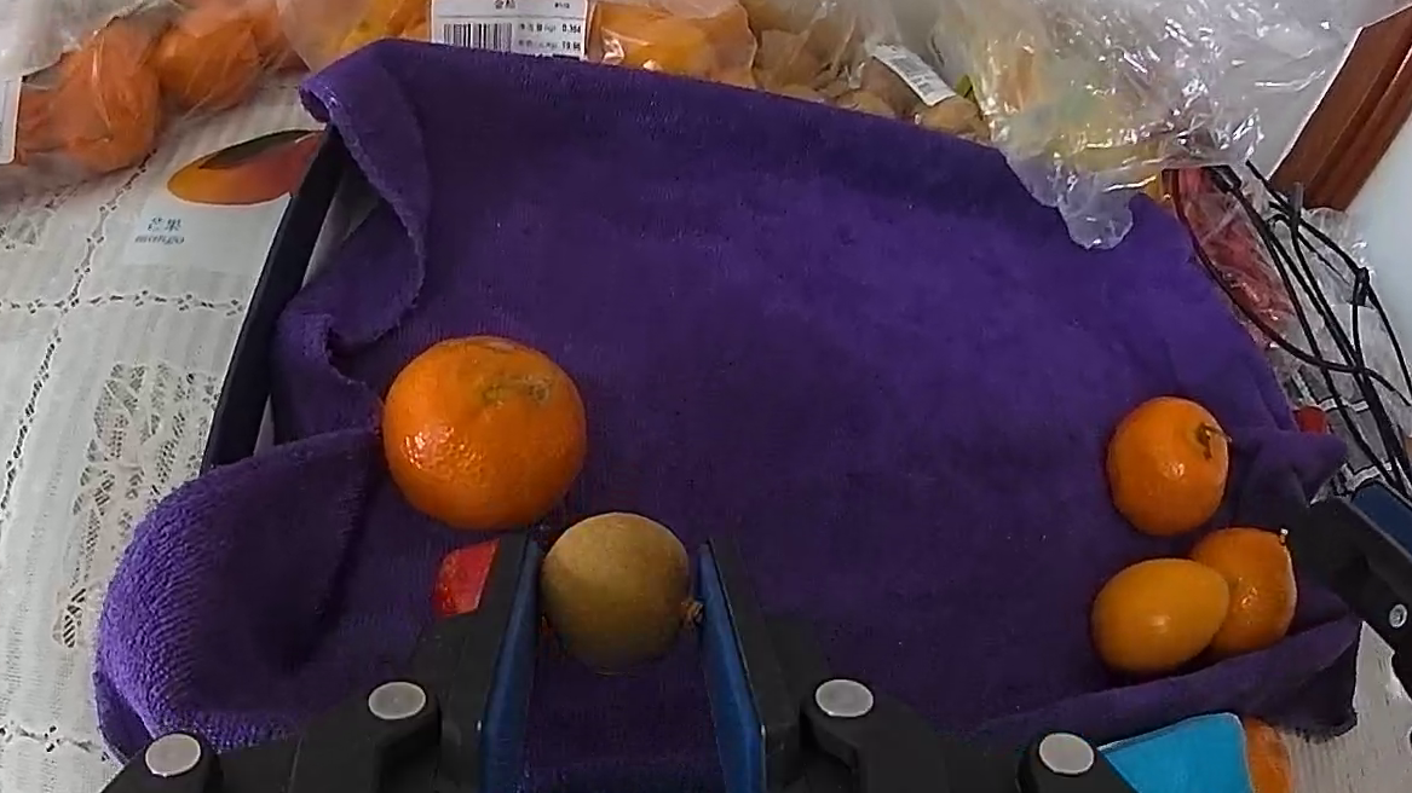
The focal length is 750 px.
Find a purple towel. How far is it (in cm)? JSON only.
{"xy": [750, 306], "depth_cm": 21.6}
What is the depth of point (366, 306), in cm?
17.8
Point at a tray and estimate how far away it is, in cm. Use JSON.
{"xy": [276, 282], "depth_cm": 15.4}
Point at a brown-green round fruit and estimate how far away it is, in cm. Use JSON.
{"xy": [612, 606], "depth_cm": 10.8}
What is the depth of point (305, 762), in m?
0.06
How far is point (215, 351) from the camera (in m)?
0.17
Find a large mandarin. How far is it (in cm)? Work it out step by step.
Position in the image: (487, 432)
Edges: (380, 433), (586, 433)
Span in pixels = 586 - 380 = 206 px
Real span ~ 4.2 cm
Distance from the camera = focal length * real span / span in pixels = 750 * 4.2 / 206 = 15.3 cm
